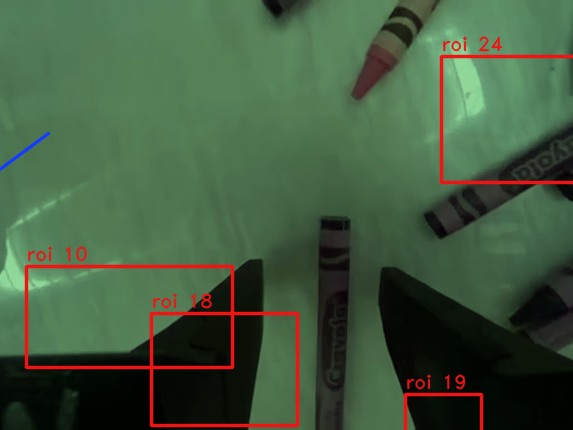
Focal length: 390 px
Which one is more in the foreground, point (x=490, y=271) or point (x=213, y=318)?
Point (x=213, y=318) is nearer the lens.
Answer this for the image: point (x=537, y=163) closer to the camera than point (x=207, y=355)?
Nope
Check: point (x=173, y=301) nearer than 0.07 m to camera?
Nope
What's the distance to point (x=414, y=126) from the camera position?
About 0.100 m from the camera.
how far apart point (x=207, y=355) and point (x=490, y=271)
Somewhere around 0.075 m.
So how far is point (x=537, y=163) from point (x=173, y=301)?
Best guess: 0.104 m.
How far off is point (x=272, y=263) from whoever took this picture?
I'd estimate 0.109 m.
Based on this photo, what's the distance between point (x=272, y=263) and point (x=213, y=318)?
Best guess: 0.039 m.
